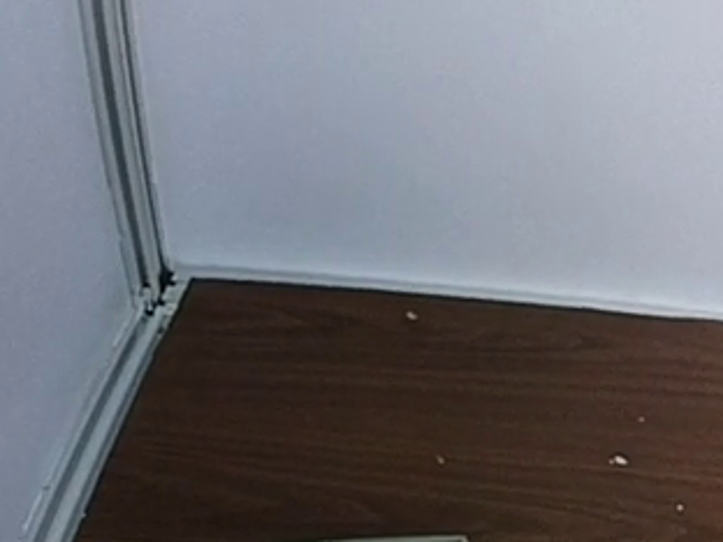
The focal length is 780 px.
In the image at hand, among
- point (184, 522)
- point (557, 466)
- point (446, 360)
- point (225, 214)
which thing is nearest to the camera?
point (184, 522)

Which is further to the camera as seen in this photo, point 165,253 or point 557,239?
point 165,253

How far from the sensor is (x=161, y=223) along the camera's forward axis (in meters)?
0.707

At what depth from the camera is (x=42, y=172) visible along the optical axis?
53.4cm

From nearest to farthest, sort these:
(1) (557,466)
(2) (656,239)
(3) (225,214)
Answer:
(1) (557,466) < (2) (656,239) < (3) (225,214)

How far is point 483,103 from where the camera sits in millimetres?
601

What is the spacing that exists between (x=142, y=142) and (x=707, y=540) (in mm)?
543

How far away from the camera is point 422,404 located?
0.561 metres

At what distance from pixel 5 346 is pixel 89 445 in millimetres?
98

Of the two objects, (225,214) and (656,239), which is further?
(225,214)

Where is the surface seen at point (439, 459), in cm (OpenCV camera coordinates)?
(5.2, 12.8, 51.6)

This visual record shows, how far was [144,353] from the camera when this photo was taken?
0.613 m

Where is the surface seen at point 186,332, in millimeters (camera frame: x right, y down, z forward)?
(-144, 48, 631)

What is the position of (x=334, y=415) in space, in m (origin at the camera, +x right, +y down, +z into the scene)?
(-0.020, 0.103, 0.552)

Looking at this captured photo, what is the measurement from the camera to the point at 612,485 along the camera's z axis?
1.620 ft

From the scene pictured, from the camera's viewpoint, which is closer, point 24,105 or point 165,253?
point 24,105

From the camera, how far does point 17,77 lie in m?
0.489

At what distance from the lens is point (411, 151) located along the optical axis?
0.635 meters

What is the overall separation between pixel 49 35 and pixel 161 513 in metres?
0.345

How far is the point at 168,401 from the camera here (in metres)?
0.565

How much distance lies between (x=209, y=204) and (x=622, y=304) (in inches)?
14.78

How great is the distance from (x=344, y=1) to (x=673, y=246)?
345 mm

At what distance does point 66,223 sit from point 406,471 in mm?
317
